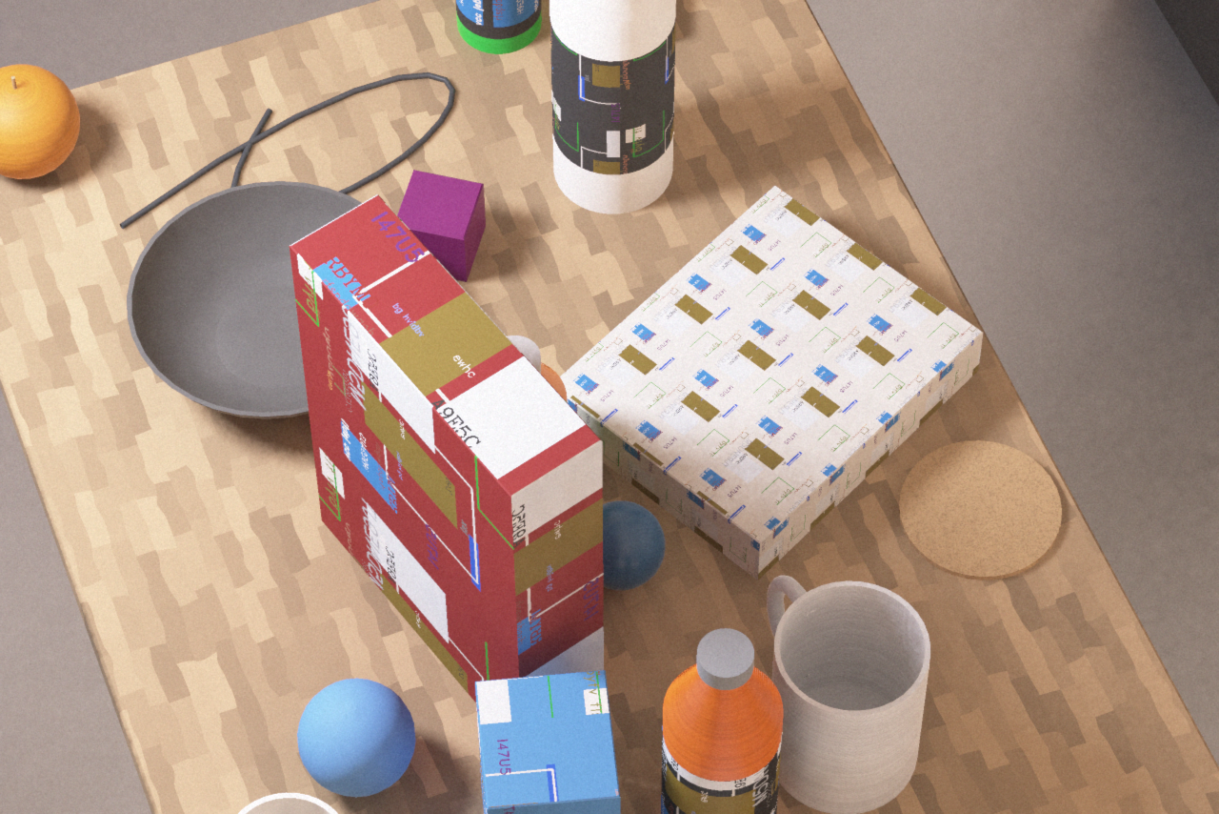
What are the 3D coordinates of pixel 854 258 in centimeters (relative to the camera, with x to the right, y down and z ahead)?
(15.0, -9.1, 234.4)

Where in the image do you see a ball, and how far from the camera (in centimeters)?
[356,737], 213.1 centimeters

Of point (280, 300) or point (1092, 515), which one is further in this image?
point (1092, 515)

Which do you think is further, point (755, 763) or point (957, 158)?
point (957, 158)

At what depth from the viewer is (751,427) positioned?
7.459 feet

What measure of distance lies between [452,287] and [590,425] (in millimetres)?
264

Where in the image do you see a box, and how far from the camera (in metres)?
(769, 379), 2.293 metres

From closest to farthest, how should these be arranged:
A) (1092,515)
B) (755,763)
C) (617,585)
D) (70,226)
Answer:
(755,763) < (617,585) < (70,226) < (1092,515)

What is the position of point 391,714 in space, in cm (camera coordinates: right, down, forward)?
(-12.2, 17.2, 214.3)

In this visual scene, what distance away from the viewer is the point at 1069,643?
223.7cm

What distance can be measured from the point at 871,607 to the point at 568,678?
18.3 centimetres

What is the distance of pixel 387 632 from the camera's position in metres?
2.24

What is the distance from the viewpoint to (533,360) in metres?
2.18

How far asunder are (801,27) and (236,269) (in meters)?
0.41

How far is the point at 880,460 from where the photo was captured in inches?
90.74

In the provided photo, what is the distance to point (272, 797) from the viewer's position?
6.834 feet

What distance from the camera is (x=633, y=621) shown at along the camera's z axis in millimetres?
2246

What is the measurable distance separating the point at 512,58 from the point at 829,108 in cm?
20.8

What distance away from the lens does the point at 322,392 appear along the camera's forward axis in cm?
215.0
